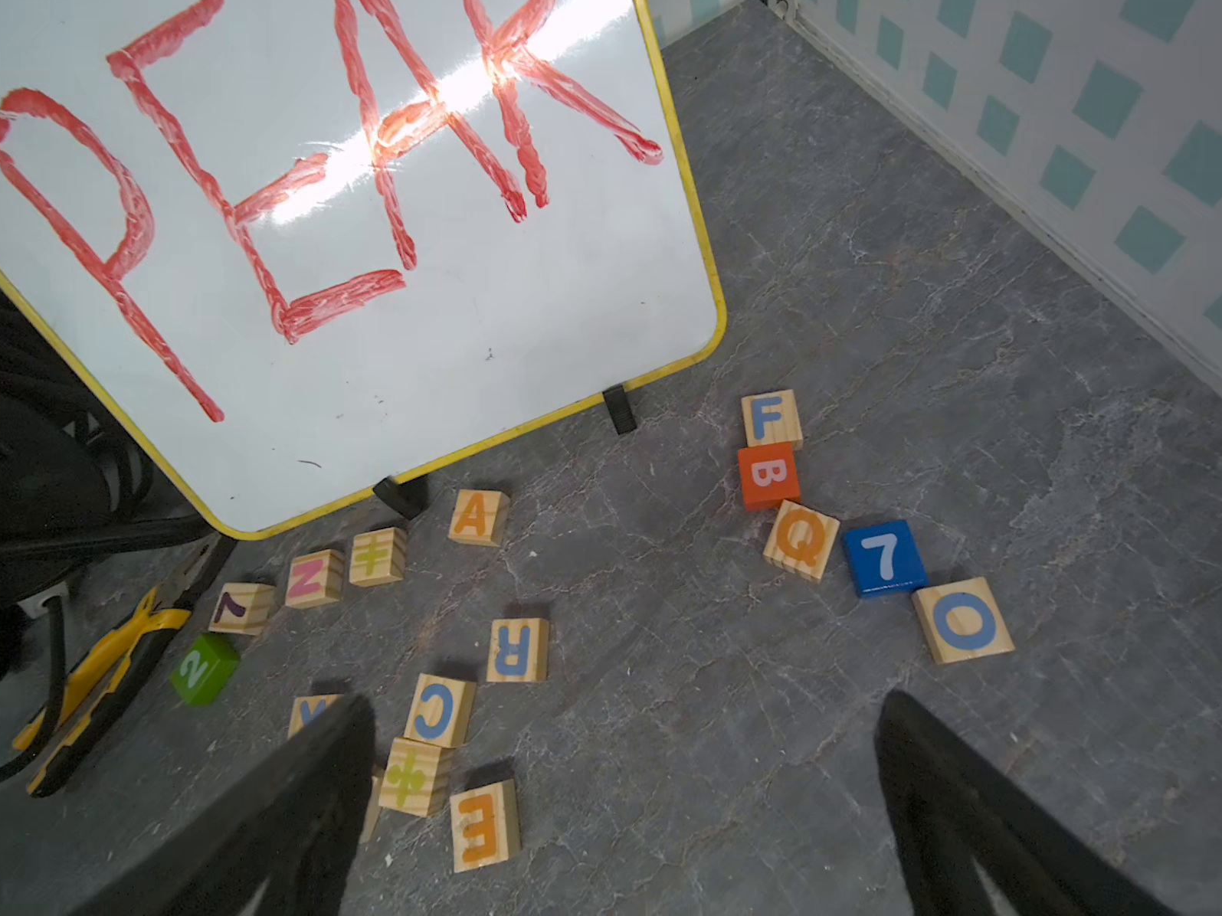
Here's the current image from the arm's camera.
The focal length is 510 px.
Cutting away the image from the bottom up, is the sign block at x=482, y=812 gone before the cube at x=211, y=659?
yes
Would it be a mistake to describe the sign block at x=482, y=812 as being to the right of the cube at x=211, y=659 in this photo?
no
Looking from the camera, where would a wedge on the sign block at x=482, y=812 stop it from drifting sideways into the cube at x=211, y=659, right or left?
left
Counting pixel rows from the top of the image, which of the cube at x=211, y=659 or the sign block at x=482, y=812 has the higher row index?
the sign block
